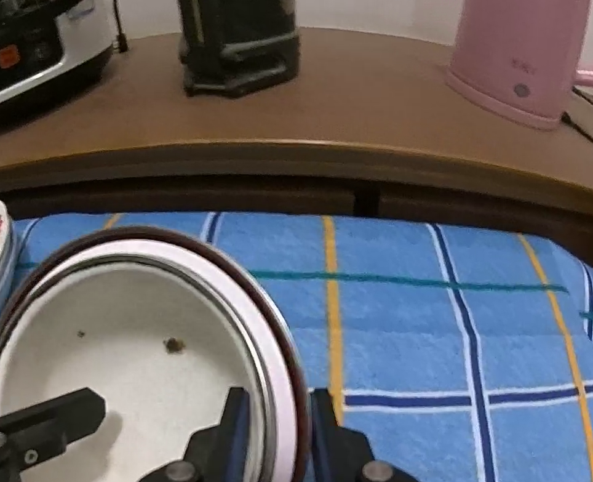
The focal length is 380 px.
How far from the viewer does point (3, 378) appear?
0.099m

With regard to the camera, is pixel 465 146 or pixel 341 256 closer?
pixel 341 256

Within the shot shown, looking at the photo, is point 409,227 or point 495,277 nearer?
point 495,277

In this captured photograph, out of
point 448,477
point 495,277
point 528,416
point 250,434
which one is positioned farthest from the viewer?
point 495,277

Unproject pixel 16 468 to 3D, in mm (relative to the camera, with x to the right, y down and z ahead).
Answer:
(-81, 61, 71)

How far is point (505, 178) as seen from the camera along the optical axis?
26.4 cm

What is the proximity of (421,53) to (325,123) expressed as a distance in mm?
308

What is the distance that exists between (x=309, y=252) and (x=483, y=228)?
16.2 cm

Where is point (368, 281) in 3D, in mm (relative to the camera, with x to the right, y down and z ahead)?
(44, 24, 227)

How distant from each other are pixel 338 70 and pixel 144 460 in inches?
15.30

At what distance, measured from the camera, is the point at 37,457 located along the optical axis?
0.273ft

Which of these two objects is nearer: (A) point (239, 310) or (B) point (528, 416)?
(A) point (239, 310)

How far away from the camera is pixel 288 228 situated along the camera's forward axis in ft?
0.845

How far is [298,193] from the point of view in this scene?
289 millimetres

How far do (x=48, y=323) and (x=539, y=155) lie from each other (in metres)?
0.371

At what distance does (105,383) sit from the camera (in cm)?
13.3

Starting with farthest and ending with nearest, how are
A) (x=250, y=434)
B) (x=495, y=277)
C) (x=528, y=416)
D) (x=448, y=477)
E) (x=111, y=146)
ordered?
1. (x=111, y=146)
2. (x=495, y=277)
3. (x=528, y=416)
4. (x=448, y=477)
5. (x=250, y=434)

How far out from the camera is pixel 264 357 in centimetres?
9.8

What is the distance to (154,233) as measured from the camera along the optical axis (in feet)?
0.385

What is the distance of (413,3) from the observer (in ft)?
1.650

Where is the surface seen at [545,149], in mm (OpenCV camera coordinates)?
(237, -98, 296)

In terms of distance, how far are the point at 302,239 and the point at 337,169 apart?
60 millimetres

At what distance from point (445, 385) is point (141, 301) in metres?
0.156
